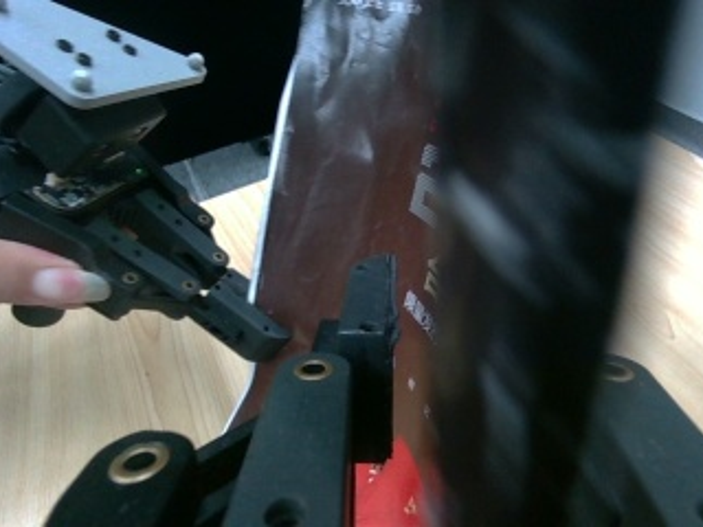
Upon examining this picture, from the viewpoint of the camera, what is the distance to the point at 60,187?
19.5cm

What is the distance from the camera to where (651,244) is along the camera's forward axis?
0.33m

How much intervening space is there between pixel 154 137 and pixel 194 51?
0.26 metres

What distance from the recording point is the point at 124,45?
0.19m

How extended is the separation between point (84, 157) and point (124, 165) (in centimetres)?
3.5

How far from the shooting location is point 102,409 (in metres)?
0.30

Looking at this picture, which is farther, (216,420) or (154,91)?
(216,420)

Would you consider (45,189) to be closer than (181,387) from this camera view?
Yes

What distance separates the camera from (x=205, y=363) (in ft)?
1.03

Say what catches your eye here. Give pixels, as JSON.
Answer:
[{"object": "magazine", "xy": [367, 165]}]

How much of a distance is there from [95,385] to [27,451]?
47 millimetres

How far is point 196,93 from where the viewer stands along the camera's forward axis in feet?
4.29

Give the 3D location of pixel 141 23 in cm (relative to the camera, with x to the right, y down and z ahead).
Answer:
(-48.2, -55.7, 114.2)

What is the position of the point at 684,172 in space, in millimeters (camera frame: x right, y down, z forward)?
(288, -79, 387)

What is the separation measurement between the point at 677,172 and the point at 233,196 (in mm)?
394

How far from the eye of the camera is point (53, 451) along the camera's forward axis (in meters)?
0.29

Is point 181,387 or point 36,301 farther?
point 181,387

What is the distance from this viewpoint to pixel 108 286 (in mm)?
192
